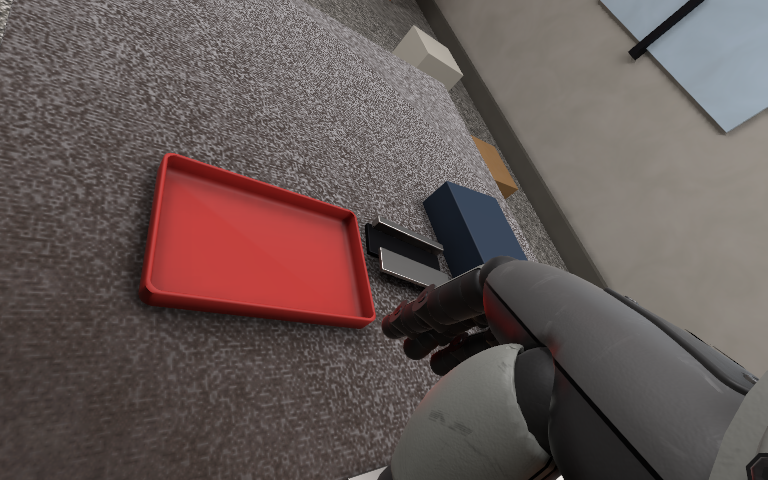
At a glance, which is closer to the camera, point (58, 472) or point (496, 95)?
point (58, 472)

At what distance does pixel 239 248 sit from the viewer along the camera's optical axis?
1.295 feet

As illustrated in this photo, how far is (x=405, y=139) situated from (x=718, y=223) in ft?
9.628

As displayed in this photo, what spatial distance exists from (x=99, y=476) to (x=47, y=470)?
0.027m

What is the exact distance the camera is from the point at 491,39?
4.336 meters

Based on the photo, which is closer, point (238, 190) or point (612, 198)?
point (238, 190)

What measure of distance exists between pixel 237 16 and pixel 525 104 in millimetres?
3783

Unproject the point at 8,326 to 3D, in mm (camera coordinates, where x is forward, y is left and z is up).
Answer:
(257, 238, -55)

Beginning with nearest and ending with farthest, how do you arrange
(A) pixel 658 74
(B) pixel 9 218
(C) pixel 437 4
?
(B) pixel 9 218, (A) pixel 658 74, (C) pixel 437 4

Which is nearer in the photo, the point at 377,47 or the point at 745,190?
the point at 377,47

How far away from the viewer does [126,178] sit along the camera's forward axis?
364 millimetres

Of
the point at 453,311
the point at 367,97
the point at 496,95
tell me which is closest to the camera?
the point at 453,311

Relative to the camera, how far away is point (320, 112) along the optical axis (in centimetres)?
63.5

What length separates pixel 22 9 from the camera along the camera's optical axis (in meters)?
0.393

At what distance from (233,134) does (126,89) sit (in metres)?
0.112

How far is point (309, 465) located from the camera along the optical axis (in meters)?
0.327

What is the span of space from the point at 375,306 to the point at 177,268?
0.218m

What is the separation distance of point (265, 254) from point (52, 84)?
0.243m

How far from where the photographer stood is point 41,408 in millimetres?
245

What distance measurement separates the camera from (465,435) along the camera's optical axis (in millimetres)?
71

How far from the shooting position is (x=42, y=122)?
13.54 inches

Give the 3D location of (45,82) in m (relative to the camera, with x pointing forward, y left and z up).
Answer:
(0.366, 0.306, 0.142)

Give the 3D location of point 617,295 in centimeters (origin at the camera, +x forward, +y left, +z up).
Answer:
(8.2, -4.8, -1.1)
